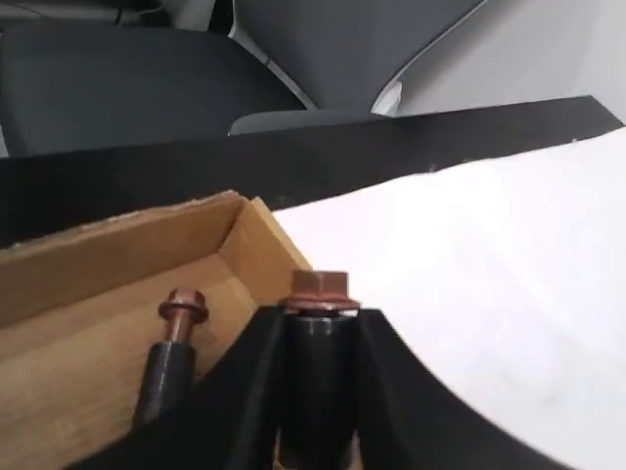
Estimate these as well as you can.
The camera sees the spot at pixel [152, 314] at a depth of 212 millimeters.
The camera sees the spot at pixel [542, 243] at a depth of 363 millimeters.
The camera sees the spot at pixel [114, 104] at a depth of 713 millimeters.
